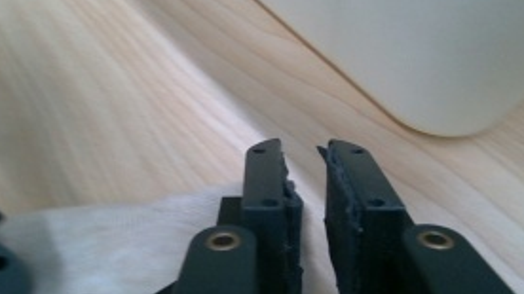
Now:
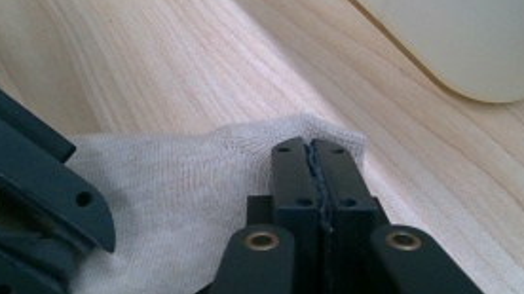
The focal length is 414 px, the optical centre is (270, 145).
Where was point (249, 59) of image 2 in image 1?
[203, 117]
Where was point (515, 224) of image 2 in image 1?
hidden
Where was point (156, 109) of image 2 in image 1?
[110, 178]
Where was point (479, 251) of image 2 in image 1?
out of view
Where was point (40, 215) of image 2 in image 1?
on the gripper
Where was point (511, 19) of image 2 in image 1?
[446, 59]
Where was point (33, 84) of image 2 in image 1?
out of view
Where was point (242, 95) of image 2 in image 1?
[195, 155]
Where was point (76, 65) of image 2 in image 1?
[35, 141]
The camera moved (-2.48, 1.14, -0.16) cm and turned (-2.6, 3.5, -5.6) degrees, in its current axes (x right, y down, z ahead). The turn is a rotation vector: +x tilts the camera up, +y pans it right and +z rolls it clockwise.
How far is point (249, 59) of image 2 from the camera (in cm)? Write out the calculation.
Same point in image 1: (203, 117)
Lens distortion: small
Corrected for the turn = (203, 117) rotated by (2.6, -3.5, 5.6) degrees = (180, 90)
Shift in x = 180 - 249 = -69 px
Pixels from centre = 180 - 270 = -90 px
Depth = (focal length · move right - pixels from centre · move ahead) / shift = (414 · (-2.48) - (-90) · (-0.16)) / (-69) = (-1026.72 - 14.4) / (-69) = -1041.12 / (-69) = 15.1 cm
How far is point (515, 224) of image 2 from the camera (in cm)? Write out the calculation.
Same point in image 1: hidden, so can't triangulate
Depth ≈ 12.9 cm
